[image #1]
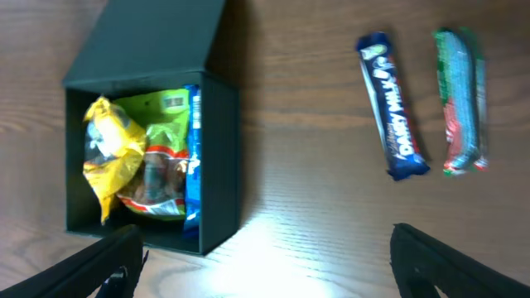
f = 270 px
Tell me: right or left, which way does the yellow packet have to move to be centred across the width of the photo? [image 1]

Right

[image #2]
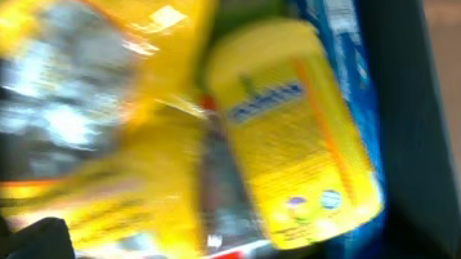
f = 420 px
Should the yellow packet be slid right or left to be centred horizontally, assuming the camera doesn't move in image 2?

Right

